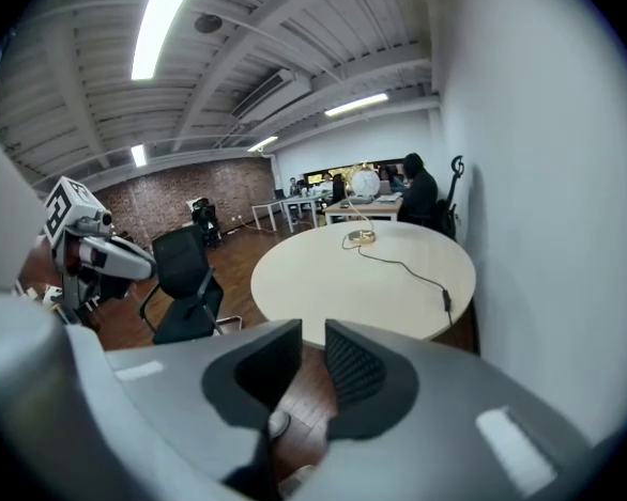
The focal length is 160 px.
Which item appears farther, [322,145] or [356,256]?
[322,145]

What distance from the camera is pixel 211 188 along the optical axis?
156.89 inches

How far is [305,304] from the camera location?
1.571 feet

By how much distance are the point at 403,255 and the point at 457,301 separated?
295mm

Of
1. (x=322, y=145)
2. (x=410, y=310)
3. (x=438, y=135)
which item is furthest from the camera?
(x=322, y=145)

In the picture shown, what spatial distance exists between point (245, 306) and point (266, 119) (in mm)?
3501

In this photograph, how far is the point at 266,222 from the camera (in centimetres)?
491.7

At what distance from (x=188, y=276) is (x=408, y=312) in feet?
4.295

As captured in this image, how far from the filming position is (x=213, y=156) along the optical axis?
3.577 meters

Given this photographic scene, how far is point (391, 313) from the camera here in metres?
0.390

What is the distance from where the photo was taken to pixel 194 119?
1795 millimetres

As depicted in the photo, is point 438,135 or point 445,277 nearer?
point 445,277

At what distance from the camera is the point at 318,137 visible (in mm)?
4019

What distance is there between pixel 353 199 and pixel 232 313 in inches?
70.04

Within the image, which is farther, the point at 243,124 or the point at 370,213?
the point at 243,124

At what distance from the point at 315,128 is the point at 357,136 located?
110.4 cm

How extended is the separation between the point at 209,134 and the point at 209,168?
1.225m

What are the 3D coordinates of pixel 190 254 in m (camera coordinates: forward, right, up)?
(0.996, -0.872, -0.037)

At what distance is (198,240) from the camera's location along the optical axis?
1023mm

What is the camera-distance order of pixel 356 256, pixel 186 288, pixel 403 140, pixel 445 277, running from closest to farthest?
pixel 445 277 → pixel 356 256 → pixel 186 288 → pixel 403 140

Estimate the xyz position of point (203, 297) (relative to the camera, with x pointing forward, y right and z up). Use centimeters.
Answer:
(78.8, -60.9, -26.6)

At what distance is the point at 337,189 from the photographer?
2.719 metres

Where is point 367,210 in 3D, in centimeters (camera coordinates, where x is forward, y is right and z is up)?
(143.2, 50.1, 36.5)
